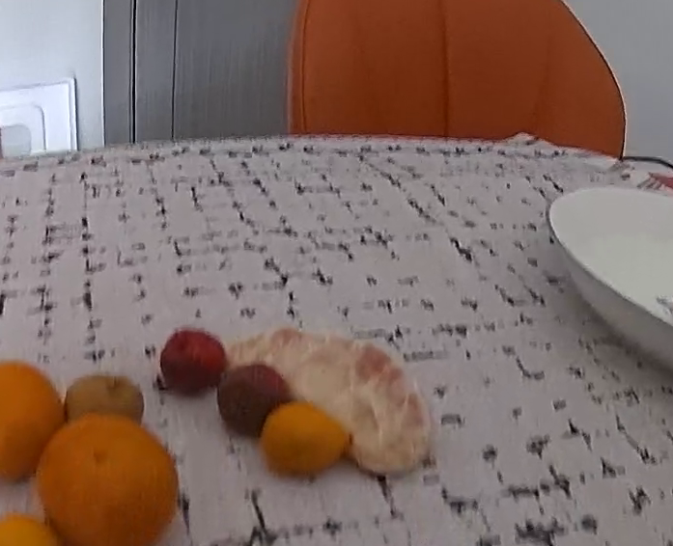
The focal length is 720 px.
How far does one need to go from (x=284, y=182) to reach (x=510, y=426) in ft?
0.832

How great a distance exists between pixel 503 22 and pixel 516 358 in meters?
0.703

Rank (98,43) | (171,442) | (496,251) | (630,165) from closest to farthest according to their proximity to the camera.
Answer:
(171,442) → (496,251) → (630,165) → (98,43)

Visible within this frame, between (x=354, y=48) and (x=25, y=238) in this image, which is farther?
(x=354, y=48)

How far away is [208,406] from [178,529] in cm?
6.2

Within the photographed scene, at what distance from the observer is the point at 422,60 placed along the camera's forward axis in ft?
2.795

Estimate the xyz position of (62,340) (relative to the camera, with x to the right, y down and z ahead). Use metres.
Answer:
(-0.114, 0.025, 0.285)

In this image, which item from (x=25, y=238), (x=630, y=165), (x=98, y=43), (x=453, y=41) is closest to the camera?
(x=25, y=238)

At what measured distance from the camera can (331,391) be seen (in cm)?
25.9

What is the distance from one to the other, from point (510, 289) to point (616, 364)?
0.071 m

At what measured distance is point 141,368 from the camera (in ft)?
0.889

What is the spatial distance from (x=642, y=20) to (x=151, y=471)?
1314 mm

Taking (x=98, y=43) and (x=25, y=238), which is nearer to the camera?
(x=25, y=238)

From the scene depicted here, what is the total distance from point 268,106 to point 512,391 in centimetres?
158.8

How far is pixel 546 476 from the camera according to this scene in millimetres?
245

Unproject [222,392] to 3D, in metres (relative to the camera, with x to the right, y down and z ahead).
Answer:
(-0.040, 0.042, 0.251)

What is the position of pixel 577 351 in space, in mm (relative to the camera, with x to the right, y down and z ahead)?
(113, 34, 325)

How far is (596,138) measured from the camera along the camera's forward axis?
0.897m

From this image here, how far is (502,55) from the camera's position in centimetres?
89.8

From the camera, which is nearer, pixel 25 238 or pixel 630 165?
pixel 25 238

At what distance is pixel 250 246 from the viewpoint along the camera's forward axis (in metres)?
0.376

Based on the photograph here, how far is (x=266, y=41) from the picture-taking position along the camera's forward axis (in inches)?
67.42

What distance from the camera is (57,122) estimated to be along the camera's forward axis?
63.48 inches
